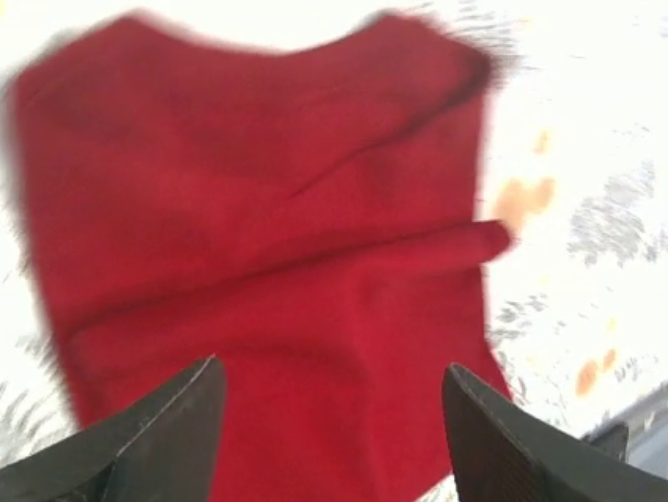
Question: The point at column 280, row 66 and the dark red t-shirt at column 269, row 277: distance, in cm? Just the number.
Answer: 9.6

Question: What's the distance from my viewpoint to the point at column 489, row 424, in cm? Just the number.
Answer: 9.9

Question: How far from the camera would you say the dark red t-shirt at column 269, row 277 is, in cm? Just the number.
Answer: 29.4

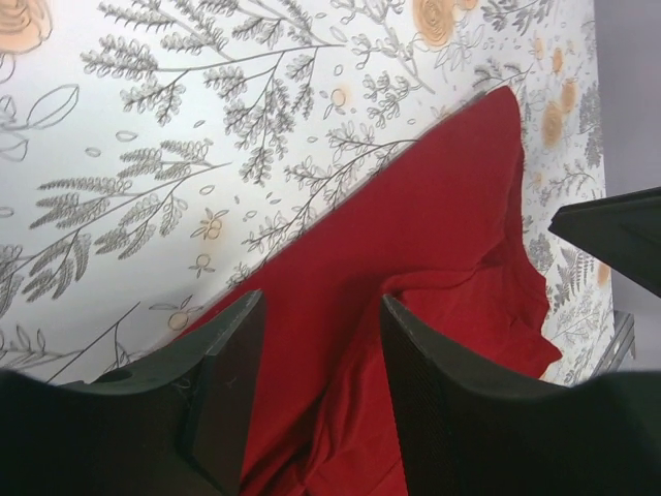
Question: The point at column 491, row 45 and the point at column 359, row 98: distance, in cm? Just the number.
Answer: 13.8

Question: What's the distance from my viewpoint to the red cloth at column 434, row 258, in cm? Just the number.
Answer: 24.7

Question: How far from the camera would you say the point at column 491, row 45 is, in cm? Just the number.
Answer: 28.7

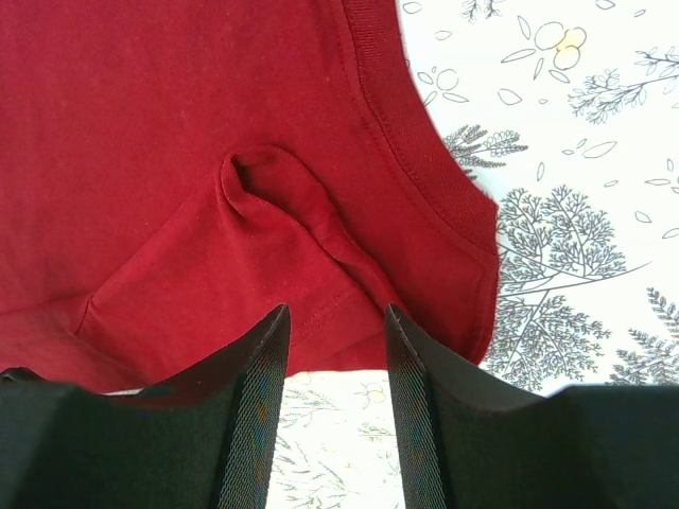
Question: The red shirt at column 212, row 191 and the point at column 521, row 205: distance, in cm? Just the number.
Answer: 14.8

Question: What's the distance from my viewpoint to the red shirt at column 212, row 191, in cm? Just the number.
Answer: 21.5

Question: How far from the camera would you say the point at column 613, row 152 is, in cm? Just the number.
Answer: 15.3

